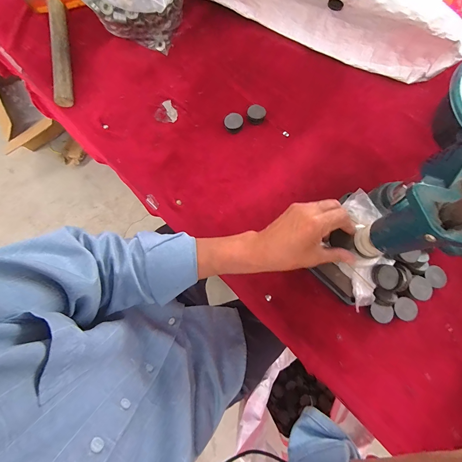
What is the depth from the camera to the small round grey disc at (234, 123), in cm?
45.2
